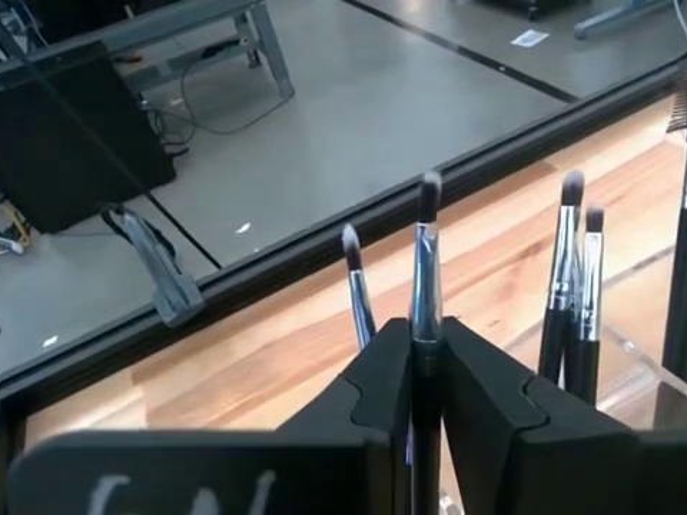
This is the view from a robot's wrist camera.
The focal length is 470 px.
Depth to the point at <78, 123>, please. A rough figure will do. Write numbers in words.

one thousand nine hundred eight millimetres

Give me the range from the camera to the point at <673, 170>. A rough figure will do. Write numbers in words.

two hundred eighty-one millimetres

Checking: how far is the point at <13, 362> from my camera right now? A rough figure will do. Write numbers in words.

one thousand five hundred ninety-five millimetres

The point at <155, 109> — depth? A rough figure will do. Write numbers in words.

two thousand five hundred forty-three millimetres

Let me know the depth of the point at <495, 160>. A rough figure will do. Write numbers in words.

three hundred six millimetres

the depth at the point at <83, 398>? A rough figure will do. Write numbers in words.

two hundred sixty-three millimetres

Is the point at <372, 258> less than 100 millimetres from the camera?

no

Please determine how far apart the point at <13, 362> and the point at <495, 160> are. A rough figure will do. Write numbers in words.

one thousand seven hundred ninety-two millimetres

